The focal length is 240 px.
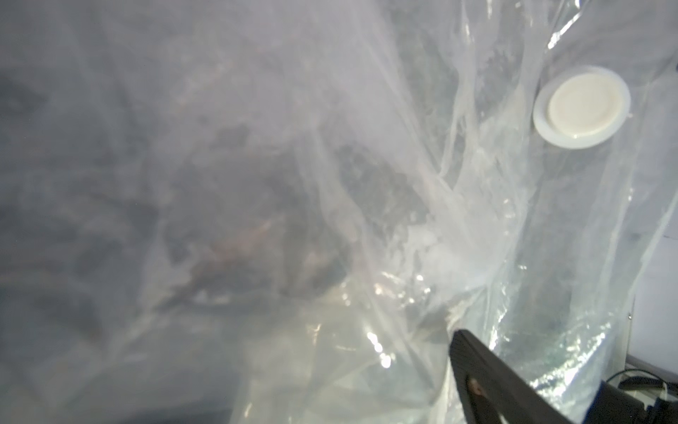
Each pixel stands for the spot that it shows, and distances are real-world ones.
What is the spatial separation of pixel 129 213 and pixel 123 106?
0.031 metres

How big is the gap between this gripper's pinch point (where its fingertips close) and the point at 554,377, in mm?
325

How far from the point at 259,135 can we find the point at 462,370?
0.111 m

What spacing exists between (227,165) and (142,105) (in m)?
0.028

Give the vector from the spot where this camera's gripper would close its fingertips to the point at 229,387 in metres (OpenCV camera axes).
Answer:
(-0.040, 0.009, -0.011)

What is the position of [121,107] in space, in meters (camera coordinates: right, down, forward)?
(-0.065, -0.028, 0.071)

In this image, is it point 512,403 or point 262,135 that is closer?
point 512,403

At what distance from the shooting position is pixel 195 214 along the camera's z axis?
8.5 centimetres

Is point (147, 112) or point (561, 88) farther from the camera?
point (561, 88)

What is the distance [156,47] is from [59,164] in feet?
0.137

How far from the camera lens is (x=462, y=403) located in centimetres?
8.6

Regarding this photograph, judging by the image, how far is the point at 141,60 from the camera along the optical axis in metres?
0.071

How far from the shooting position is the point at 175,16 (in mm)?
73

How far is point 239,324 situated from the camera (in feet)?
0.318

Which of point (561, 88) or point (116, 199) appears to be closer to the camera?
point (116, 199)

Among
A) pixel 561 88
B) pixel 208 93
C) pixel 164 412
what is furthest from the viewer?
pixel 561 88

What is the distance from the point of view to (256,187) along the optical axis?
93mm

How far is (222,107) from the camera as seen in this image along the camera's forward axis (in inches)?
3.26

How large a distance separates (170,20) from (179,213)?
5.7 cm

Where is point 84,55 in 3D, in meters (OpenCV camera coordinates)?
(-0.071, -0.040, 0.065)

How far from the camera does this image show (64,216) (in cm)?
6.9

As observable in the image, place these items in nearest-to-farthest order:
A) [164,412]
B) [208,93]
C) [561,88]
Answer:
[164,412]
[208,93]
[561,88]

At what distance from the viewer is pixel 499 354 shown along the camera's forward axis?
0.229 m

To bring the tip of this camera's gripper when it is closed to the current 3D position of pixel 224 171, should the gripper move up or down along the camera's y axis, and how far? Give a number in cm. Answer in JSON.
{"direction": "up", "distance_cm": 6.3}

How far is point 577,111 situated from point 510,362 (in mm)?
225

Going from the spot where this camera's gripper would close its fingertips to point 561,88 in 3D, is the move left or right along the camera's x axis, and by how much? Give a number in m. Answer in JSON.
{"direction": "right", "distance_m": 0.171}

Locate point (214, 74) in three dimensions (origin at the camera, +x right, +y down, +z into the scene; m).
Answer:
(-0.042, -0.043, 0.080)
